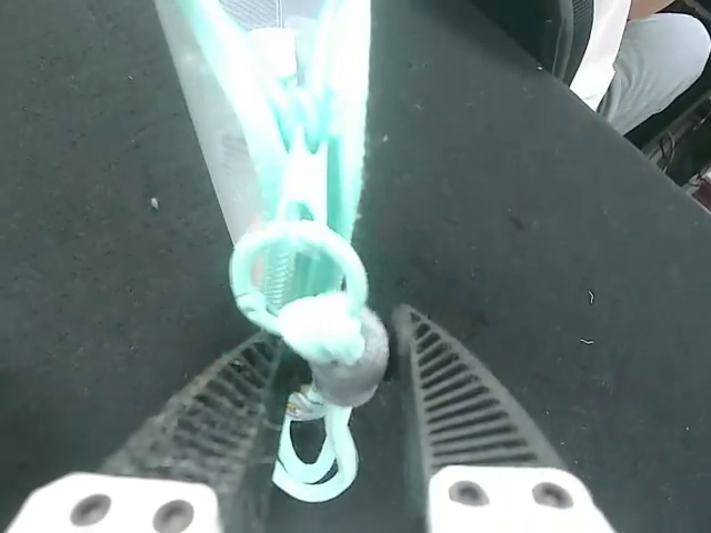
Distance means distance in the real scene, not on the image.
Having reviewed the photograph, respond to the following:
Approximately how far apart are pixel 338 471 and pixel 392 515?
3.6cm

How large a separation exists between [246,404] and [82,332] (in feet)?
0.613

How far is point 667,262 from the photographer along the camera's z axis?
1.248 ft

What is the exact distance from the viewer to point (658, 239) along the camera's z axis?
0.390 m

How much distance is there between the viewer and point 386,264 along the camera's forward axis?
0.315 m

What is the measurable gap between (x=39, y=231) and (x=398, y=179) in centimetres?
21.9

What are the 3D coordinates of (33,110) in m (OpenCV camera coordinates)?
(-0.189, -0.089, 0.304)

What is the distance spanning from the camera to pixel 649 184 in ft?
1.374

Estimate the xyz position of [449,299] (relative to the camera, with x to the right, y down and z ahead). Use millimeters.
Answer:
(63, 25, 315)

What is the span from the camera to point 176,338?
26.0 cm

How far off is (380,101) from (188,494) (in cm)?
35.1

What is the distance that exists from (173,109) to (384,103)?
15.4 cm

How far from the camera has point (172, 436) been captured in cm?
9.0

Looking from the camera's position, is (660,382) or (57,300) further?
(660,382)

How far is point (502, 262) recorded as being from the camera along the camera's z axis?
0.340 meters

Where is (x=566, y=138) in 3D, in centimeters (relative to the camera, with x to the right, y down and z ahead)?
(18.0, -10.1, 42.2)

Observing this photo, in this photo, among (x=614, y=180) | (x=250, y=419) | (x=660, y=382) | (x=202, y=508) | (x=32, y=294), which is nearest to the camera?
(x=202, y=508)

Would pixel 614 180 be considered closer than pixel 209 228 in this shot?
No

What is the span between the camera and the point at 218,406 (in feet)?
0.322

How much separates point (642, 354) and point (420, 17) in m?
0.329

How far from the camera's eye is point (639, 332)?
0.341 meters

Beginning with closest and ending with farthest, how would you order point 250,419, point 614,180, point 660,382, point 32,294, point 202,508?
point 202,508, point 250,419, point 32,294, point 660,382, point 614,180

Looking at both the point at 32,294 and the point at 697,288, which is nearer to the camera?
the point at 32,294
